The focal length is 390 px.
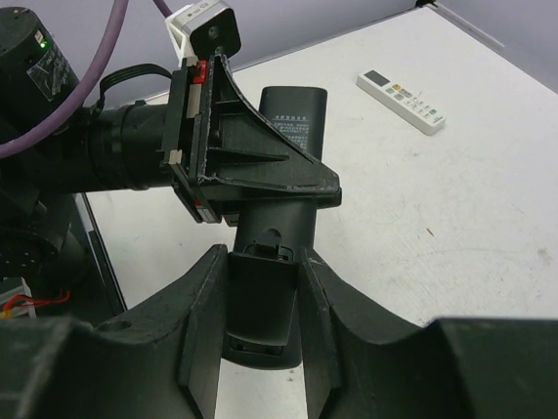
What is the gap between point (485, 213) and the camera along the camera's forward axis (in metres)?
0.477

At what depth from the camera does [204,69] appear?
0.248 m

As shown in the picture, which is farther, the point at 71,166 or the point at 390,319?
the point at 71,166

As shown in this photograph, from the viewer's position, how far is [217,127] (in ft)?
0.760

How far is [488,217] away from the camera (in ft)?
1.555

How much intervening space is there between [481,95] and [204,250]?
0.488 m

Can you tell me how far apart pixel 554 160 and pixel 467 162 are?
0.394ft

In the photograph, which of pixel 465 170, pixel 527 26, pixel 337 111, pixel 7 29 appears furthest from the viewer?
pixel 527 26

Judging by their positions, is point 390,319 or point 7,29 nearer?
point 390,319

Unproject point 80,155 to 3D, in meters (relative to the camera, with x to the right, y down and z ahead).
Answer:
(-0.129, -0.035, 0.246)

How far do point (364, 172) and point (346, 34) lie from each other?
32.9 centimetres

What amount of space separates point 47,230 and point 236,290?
23.5cm

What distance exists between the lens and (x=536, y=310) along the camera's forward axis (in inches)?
16.04

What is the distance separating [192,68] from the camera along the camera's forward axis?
0.810 ft

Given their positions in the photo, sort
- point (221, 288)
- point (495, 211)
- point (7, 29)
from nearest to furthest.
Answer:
point (221, 288), point (7, 29), point (495, 211)

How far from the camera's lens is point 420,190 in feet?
1.626

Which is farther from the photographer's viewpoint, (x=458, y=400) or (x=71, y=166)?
(x=71, y=166)

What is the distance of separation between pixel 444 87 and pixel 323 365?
2.049 feet

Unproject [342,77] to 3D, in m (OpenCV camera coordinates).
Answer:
(0.103, -0.214, 0.625)

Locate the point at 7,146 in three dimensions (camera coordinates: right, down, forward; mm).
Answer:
(-157, -36, 216)

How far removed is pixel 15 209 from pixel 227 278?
20.2 cm

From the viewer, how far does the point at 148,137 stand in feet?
0.789

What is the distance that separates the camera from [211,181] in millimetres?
215
